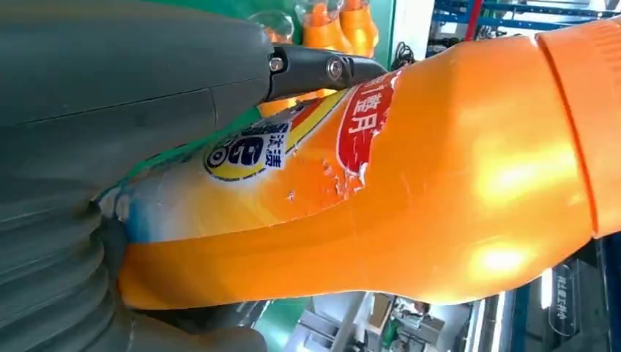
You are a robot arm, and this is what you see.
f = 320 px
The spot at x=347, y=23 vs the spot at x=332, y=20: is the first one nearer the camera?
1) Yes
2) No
2
